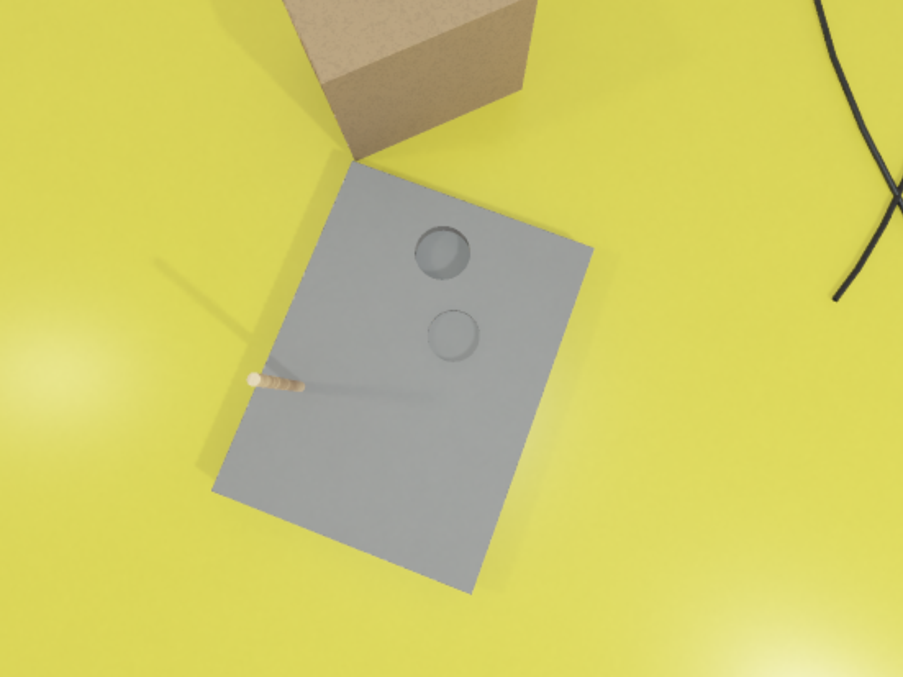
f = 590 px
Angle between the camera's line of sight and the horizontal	83 degrees
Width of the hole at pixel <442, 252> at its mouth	28 mm
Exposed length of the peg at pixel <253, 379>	64 mm
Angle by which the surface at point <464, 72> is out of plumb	0 degrees
